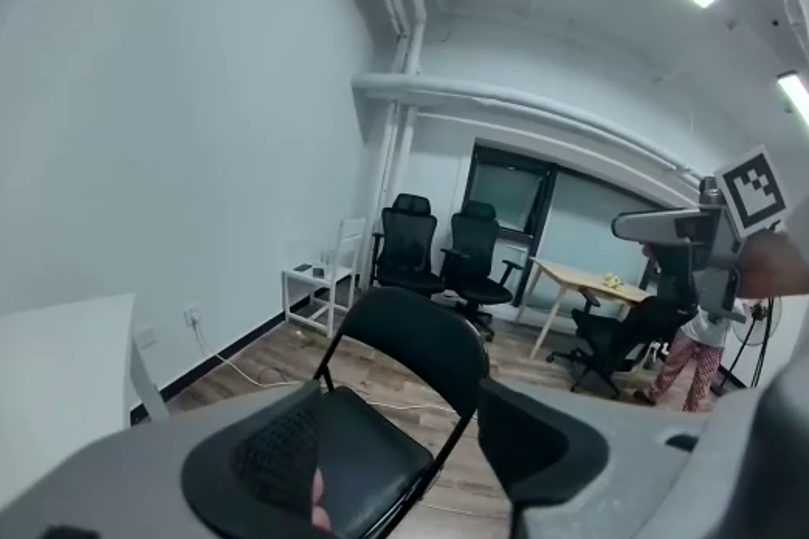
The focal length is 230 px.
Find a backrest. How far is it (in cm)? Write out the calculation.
Location: (408, 222)
Edge pixels: (383, 230), (432, 234)
Span in the image = √((432 - 383)² + (234 - 230)²) = 49 px
Real span ≈ 46.4 cm
Distance = focal length × real span / span in the image = 230 × 46.4 / 49 = 217.8 cm
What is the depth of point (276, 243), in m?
1.445
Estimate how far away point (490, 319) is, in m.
2.335
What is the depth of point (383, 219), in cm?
212.5
